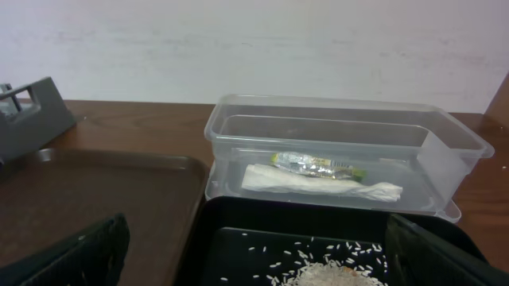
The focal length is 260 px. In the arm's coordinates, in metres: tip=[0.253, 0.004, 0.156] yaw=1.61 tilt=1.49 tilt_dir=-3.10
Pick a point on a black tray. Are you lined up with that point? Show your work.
Black tray: at (238, 237)
Where the gripper would land if lowered straight down: below the picture
Error right in the picture ≈ -0.018 m
Error up in the picture ≈ 0.135 m
Picture right, in the arm's axes = (cos(yaw), sin(yaw)) = (cos(1.61), sin(1.61)) = (-0.039, 0.999)
Picture up, in the arm's axes = (-sin(yaw), cos(yaw)) = (-0.999, -0.039)
Move = error right × picture right + error up × picture up = -0.018 × (-0.039, 0.999) + 0.135 × (-0.999, -0.039) = (-0.134, -0.023) m
Target = tip + move = (0.253, 0.004) + (-0.134, -0.023) = (0.119, -0.019) m
Distance to move = √((-0.134)² + (-0.023)²) = 0.136 m
Lined up (within 0.02 m)? 0.136 ≥ 0.02, so no
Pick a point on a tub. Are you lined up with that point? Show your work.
Tub: at (334, 130)
Where the gripper would land if lowered straight down: below the picture
Error right in the picture ≈ 0.126 m
Error up in the picture ≈ 0.295 m
Picture right, in the arm's axes = (cos(yaw), sin(yaw)) = (cos(1.61), sin(1.61)) = (-0.039, 0.999)
Picture up, in the arm's axes = (-sin(yaw), cos(yaw)) = (-0.999, -0.039)
Move = error right × picture right + error up × picture up = 0.126 × (-0.039, 0.999) + 0.295 × (-0.999, -0.039) = (-0.300, 0.114) m
Target = tip + move = (0.253, 0.004) + (-0.300, 0.114) = (-0.047, 0.118) m
Distance to move = √((-0.300)² + 0.114²) = 0.321 m
Lined up (within 0.02 m)? 0.321 ≥ 0.02, so no
